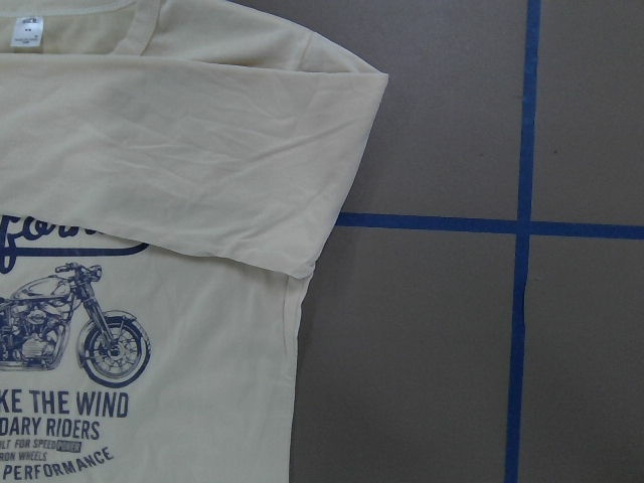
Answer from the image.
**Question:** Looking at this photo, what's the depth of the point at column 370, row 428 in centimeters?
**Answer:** about 33.7 cm

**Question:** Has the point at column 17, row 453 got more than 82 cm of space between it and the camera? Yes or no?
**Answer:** no

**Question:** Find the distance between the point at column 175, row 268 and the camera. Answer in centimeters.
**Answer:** about 33.5 cm

